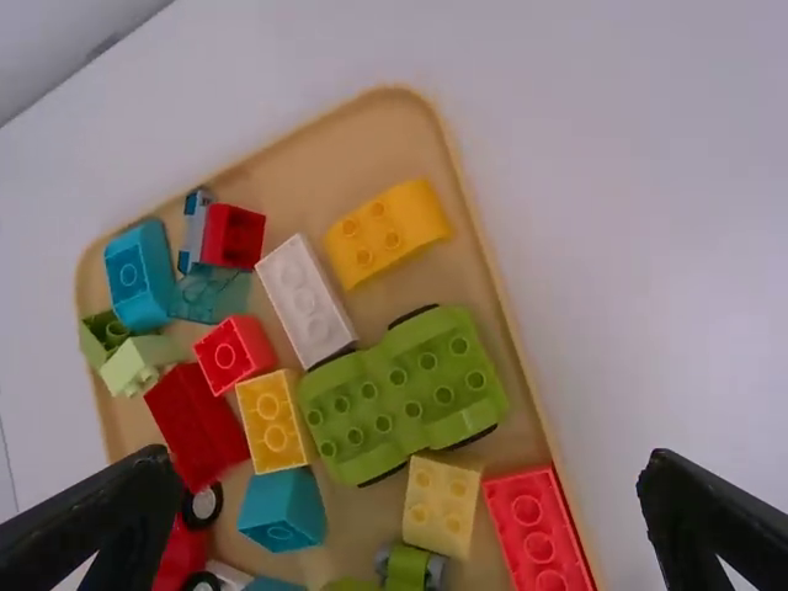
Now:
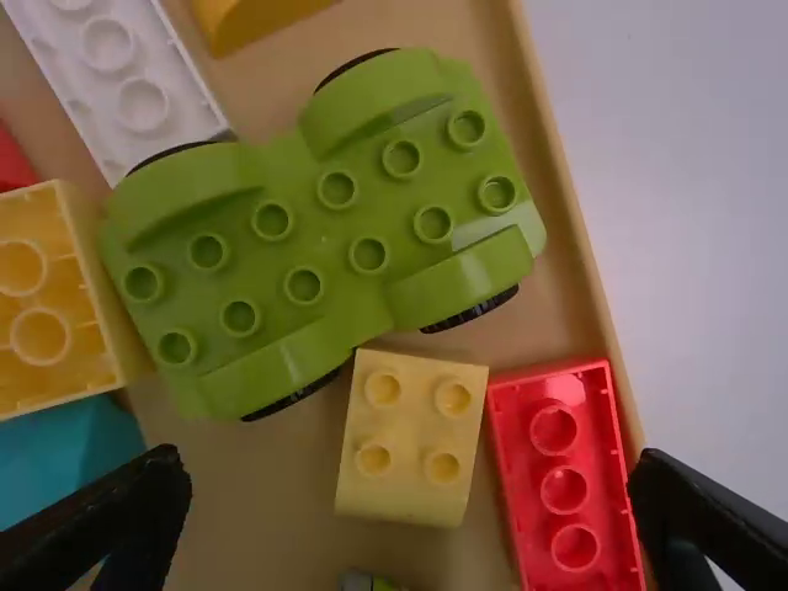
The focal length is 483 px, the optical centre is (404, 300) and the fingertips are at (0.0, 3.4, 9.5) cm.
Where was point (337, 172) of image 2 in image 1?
[397, 370]
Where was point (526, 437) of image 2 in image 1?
[510, 513]
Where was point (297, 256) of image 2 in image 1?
[379, 409]
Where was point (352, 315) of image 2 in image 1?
[407, 439]
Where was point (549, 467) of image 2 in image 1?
[527, 532]
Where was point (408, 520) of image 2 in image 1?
[437, 550]
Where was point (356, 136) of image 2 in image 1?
[406, 352]
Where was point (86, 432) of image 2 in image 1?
[291, 484]
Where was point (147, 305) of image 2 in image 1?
[316, 428]
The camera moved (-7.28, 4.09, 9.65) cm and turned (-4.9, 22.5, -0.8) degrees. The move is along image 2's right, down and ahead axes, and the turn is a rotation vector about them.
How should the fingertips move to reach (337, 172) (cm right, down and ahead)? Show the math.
Match in image 1: (397, 370)
Lens distortion: small
Without the rotation = (397, 370) rotated by (4.9, -22.5, 0.8) degrees = (196, 330)
Disparity in y = 330 − 172 = 158 px
Pixels from centre = 330 − 300 = 30 px
Depth = (focal length × move down − pixels from centre × move ahead) ÷ disparity = (483 × 4.09 − 30 × 9.65) ÷ 158 = (1975.47 − 289.5) ÷ 158 = 1685.97 ÷ 158 = 10.7 cm
Right of the camera = (x − centre x) × depth ÷ focal length = (337 − 404) × 10.7 ÷ 483 = -1.5 cm
Down from the camera = (y − centre y) × depth ÷ focal length = (172 − 300) × 10.7 ÷ 483 = -2.8 cm
From the fingertips = (right, down, depth) − fingertips = (-1.5, -2.8, 10.7) − (0.0, 3.4, 9.5) = (-1.5, -6.2, 1.2) cm
Is that point where the fingertips would close? no
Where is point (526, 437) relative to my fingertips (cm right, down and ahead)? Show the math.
Match in image 1: (510, 513)
Lens distortion: small
Without the rotation = (510, 513) rotated by (4.9, -22.5, 0.8) degrees = (315, 464)
Disparity in x = 315 − 526 = -211 px
Pixels from centre = 315 − 404 = -89 px
Depth = (focal length × move right − pixels from centre × move ahead) ÷ disparity = (483 × (-7.28) − (-89) × 9.65) ÷ (-211) = (-3516.24 − (-858.85)) ÷ (-211) = -2657.39 ÷ (-211) = 12.6 cm
Right of the camera = (x − centre x) × depth ÷ focal length = (526 − 404) × 12.6 ÷ 483 = 3.2 cm
Down from the camera = (y − centre y) × depth ÷ focal length = (437 − 300) × 12.6 ÷ 483 = 3.6 cm
From the fingertips = (right, down, depth) − fingertips = (3.2, 3.6, 12.6) − (0.0, 3.4, 9.5) = (3.2, 0.2, 3.1) cm
Is that point where the fingertips would close? no
